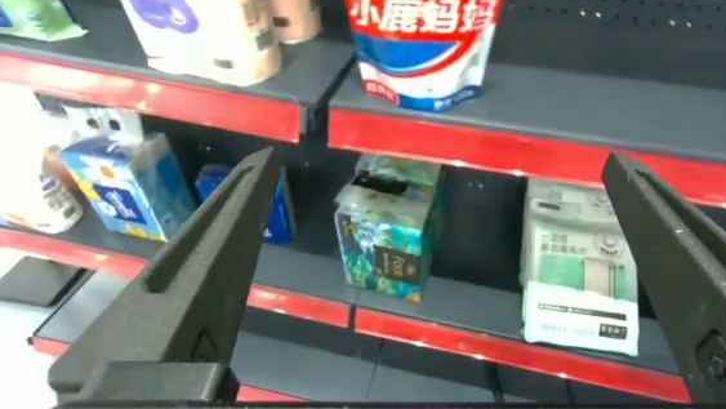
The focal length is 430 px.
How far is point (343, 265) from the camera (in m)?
0.75
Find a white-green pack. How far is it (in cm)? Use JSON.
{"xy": [580, 310], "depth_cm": 65.5}
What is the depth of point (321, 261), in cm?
75.7
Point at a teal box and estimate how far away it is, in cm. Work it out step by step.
Location: (127, 176)
Edge pixels: (92, 206), (177, 163)
Size in pixels = √((177 - 92)² + (206 - 163)²) = 95 px
Physical size ≈ 16.0 cm
Depth = focal length × physical size / size in pixels = 430 × 16.0 / 95 = 72.4 cm
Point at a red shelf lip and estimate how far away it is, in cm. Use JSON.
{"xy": [230, 111], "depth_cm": 45.2}
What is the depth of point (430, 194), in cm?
63.7
